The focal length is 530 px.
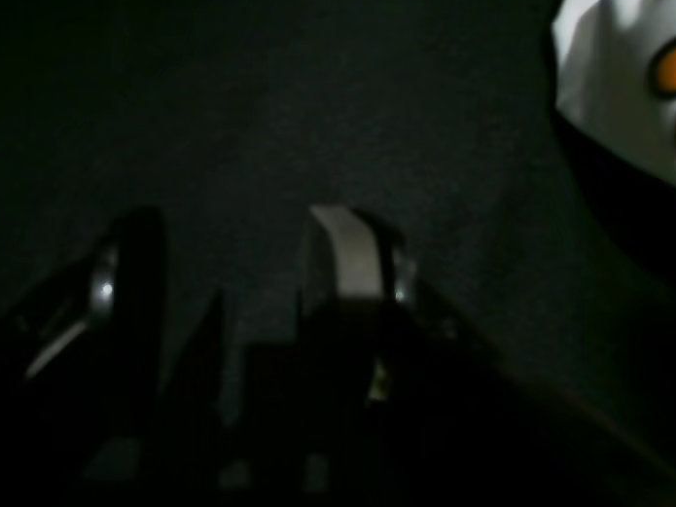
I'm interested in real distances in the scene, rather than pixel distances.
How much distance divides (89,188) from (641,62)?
0.771 ft

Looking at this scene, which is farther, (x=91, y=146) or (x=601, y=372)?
(x=91, y=146)

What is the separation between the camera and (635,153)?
0.203 metres

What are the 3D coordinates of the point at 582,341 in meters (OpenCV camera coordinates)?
(0.079, 0.029, 0.188)

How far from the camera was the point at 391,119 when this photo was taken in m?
0.238

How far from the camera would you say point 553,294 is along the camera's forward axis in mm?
196

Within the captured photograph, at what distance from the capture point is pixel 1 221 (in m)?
0.262

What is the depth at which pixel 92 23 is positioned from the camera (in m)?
0.309

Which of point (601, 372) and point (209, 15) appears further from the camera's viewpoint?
point (209, 15)

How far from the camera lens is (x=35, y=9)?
1.077ft

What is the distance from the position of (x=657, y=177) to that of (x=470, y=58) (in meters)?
0.088

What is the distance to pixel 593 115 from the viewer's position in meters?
0.217

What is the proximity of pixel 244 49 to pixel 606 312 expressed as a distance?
0.202 meters

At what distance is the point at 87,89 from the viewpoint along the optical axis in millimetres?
288

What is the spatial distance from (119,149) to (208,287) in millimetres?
100

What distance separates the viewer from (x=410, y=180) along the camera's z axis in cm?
22.4

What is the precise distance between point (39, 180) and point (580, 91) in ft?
0.844

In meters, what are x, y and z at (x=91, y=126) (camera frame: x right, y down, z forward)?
(-0.134, -0.070, 0.275)

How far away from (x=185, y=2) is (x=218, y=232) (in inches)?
6.03

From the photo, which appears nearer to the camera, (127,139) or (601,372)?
(601,372)

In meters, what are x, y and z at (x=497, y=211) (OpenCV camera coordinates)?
(0.058, -0.015, 0.211)
